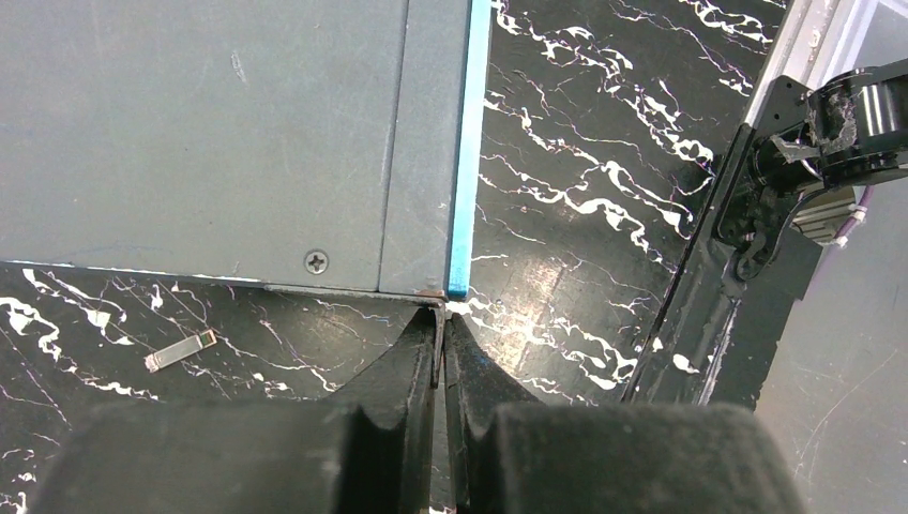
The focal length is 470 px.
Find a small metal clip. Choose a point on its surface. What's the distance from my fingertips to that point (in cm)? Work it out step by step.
Where the fingertips would meet: pixel (438, 316), depth: about 14.9 cm
Small metal clip: pixel (180, 349), depth: about 39.1 cm
Ahead = object depth - fingertip depth = 39.1 - 14.9 = 24.2 cm
Right of the fingertips: about -22.3 cm
Down from the fingertips: about 5.7 cm
Straight-line distance = sqrt(ahead^2 + right^2 + down^2) = sqrt(24.2^2 + (-22.3)^2 + 5.7^2) = 33.4 cm
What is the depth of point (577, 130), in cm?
46.2
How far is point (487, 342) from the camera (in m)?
0.425
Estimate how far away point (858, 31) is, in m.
0.514
